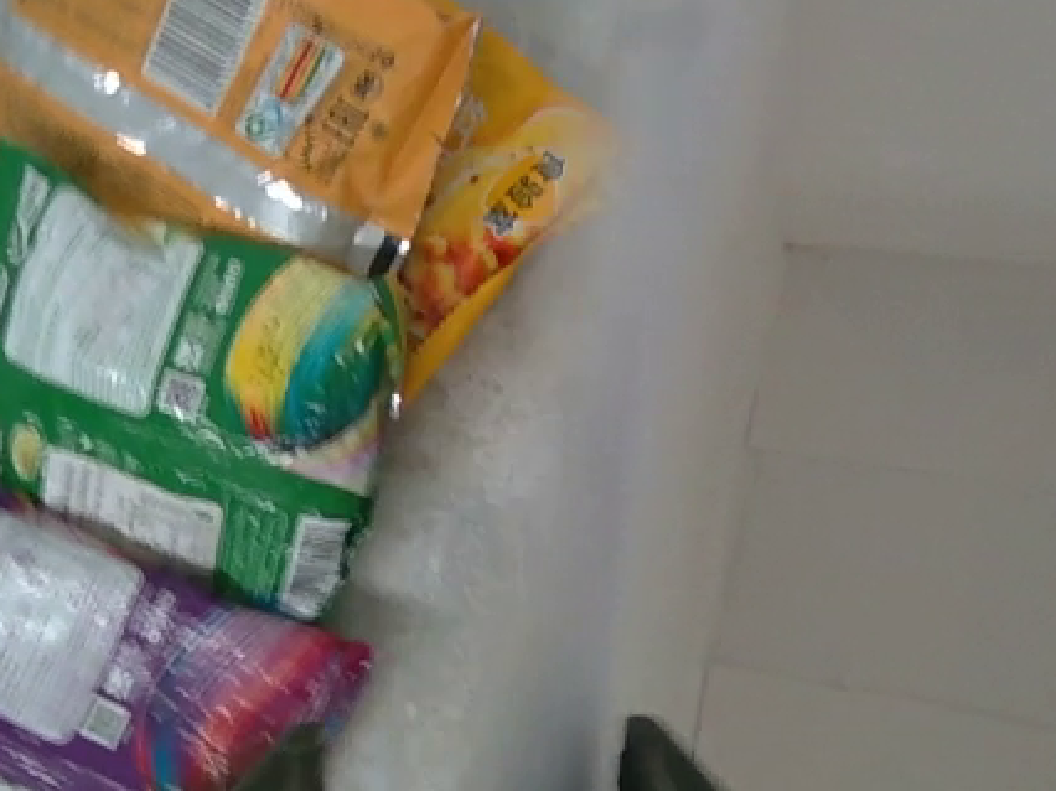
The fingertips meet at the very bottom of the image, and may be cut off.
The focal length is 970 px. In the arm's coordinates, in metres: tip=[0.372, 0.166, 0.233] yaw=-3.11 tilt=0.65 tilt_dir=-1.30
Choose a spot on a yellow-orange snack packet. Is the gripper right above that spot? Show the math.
Yellow-orange snack packet: at (204, 60)
Spot straight below the gripper: (595, 646)
Error right in the picture: about -0.114 m
Error up in the picture: about 0.182 m
Picture right, in the arm's axes = (cos(yaw), sin(yaw)) = (cos(-3.11), sin(-3.11)) = (-1.000, -0.032)
Picture up, in the arm's axes = (-sin(yaw), cos(yaw)) = (0.032, -1.000)
Move = error right * picture right + error up * picture up = -0.114 * (-1.000, -0.032) + 0.182 * (0.032, -1.000) = (0.120, -0.178) m
Target = tip + move = (0.372, 0.166) + (0.120, -0.178) = (0.492, -0.012) m
Length of the move = sqrt(0.120^2 + (-0.178)^2) = 0.215 m
Lined up (within 0.02 m)? 0.215 >= 0.02, so no
